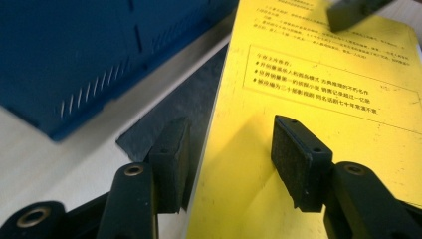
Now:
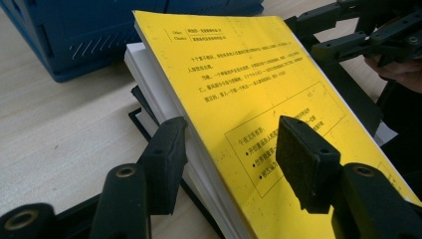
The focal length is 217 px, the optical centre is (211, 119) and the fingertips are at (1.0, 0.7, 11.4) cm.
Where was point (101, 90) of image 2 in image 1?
[99, 138]
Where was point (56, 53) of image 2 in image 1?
[40, 121]
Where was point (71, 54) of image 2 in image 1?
[57, 114]
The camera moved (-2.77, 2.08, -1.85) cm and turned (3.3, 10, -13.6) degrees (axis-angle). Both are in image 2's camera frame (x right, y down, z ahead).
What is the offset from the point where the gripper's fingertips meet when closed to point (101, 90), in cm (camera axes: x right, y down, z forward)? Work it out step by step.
In image 1: (99, 138)
Lens distortion: small
With the camera's turn undone = (99, 138) rotated by (-3.3, -10, 13.6) degrees = (42, 118)
Disparity in x = 42 - 101 = -59 px
Pixels from centre = 42 - 211 = -169 px
Depth = (focal length * move right - pixels from centre * move ahead) / disparity = (217 * (-2.77) - (-169) * (-1.85)) / (-59) = (-601.09 - 312.65) / (-59) = -913.74 / (-59) = 15.5 cm
Right of the camera = (x - centre x) * depth / focal length = (101 - 211) * 15.5 / 217 = -7.9 cm
Down from the camera = (y - centre y) * depth / focal length = (90 - 119) * 15.5 / 217 = -2.1 cm
From the fingertips = (right, down, depth) - fingertips = (-7.9, -2.1, 15.5) - (1.0, 0.7, 11.4) = (-8.9, -2.8, 4.1) cm
Between the fingers? no
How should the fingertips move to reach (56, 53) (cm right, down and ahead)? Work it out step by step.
In image 1: (40, 121)
Lens distortion: small
With the camera's turn undone = (40, 121) rotated by (-3.3, -10, 13.6) degrees = (-27, 83)
Disparity in x = -27 - 56 = -83 px
Pixels from centre = -27 - 211 = -238 px
Depth = (focal length * move right - pixels from centre * move ahead) / disparity = (217 * (-2.77) - (-238) * (-1.85)) / (-83) = (-601.09 - 440.3) / (-83) = -1041.39 / (-83) = 12.5 cm
Right of the camera = (x - centre x) * depth / focal length = (56 - 211) * 12.5 / 217 = -8.9 cm
Down from the camera = (y - centre y) * depth / focal length = (53 - 119) * 12.5 / 217 = -3.8 cm
From the fingertips = (right, down, depth) - fingertips = (-8.9, -3.8, 12.5) - (1.0, 0.7, 11.4) = (-9.9, -4.5, 1.1) cm
Between the fingers? no
